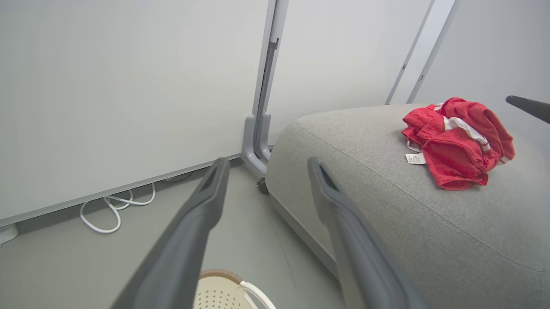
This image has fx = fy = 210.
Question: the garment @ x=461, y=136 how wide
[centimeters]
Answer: My estimate is 14.5 cm.

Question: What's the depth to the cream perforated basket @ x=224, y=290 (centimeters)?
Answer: The depth is 36.0 cm.

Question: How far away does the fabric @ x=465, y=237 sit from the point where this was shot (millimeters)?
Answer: The depth is 285 mm.

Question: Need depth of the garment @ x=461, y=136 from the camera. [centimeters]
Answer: I'd say 35.5 cm.

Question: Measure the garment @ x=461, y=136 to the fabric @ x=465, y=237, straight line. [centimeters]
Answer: It comes to 17.2 cm.

